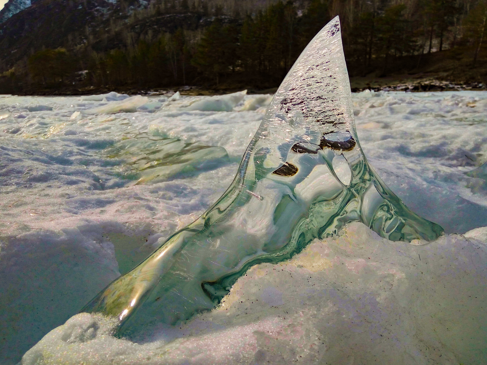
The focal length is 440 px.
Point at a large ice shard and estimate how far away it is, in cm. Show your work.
Pixel: (270, 199)
Endpoints: (124, 335), (353, 124)
Size in the image = √((353 − 124)² + (335 − 124)²) = 311 px
Physical size ≈ 36.0 cm
Depth = focal length × physical size / size in the image = 440 × 36.0 / 311 = 50.9 cm
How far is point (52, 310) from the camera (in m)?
0.474
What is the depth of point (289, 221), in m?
0.492
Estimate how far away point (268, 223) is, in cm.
48.9
